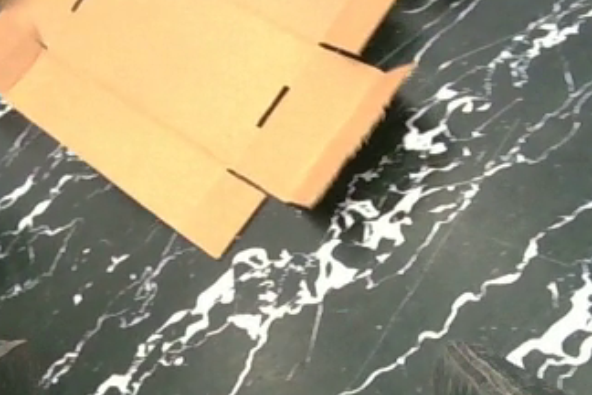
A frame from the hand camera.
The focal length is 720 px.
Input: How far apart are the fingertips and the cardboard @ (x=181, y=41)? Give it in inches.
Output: 14.3 in
